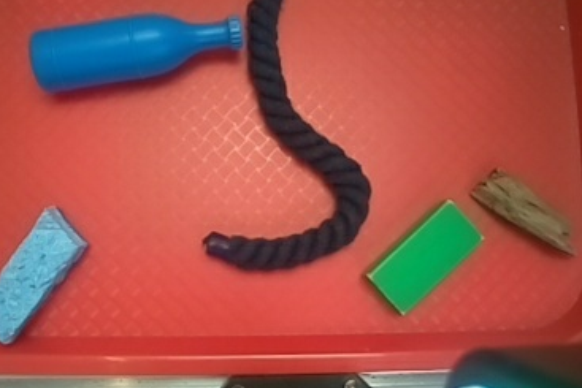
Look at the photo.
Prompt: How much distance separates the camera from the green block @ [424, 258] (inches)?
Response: 11.1

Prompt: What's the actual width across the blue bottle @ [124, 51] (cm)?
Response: 3.2

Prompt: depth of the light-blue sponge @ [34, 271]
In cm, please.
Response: 27.2

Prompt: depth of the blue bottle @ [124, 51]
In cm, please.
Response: 26.9

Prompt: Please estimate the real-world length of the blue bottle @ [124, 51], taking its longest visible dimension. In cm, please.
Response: 11.1

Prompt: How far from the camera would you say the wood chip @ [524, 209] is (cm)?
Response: 28.2

